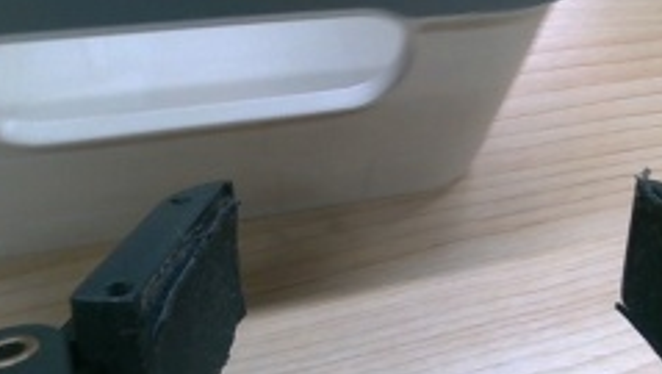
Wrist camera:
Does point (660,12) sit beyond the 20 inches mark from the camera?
No.
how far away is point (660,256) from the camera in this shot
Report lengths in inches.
About 3.5 inches.
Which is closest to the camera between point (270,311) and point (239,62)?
Point (270,311).
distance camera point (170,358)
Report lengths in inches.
About 2.9 inches.
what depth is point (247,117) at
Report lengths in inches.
About 5.4 inches.
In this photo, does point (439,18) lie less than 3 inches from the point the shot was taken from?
No.
